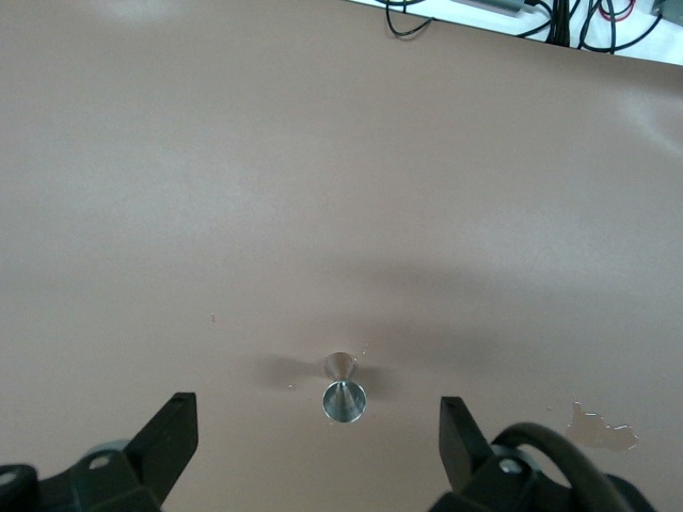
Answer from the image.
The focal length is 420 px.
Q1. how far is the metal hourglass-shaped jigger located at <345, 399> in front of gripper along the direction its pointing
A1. 0.297 m forward.

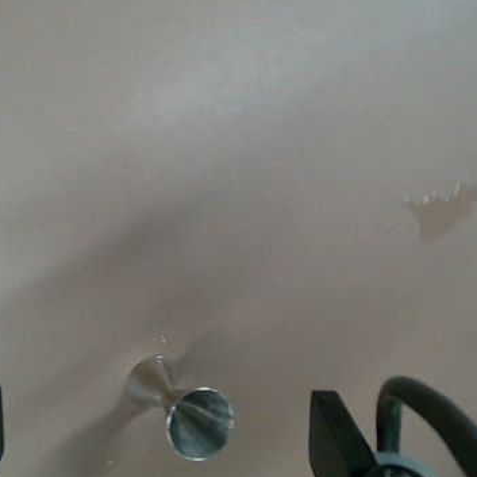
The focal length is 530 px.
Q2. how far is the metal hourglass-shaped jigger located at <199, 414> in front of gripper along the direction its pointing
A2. 0.197 m forward.

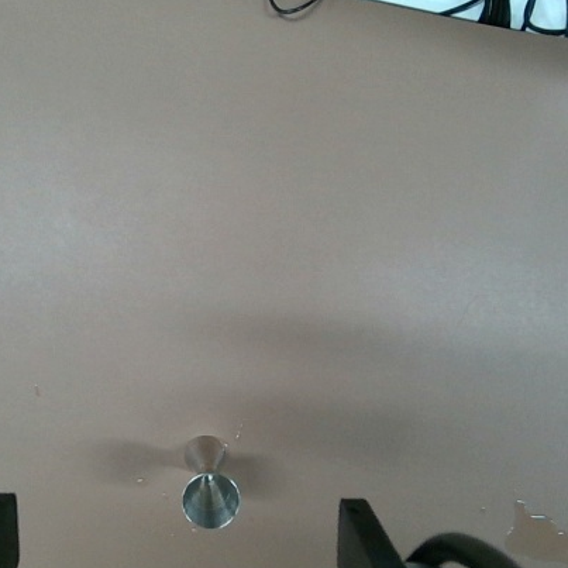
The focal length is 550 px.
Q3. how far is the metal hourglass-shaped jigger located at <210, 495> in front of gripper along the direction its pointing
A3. 0.297 m forward.

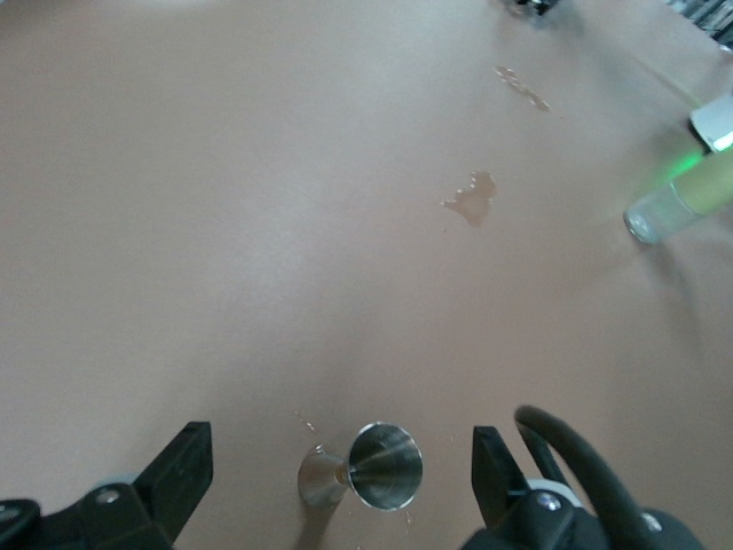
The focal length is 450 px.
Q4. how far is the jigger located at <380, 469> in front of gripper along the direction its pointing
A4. 0.101 m forward.

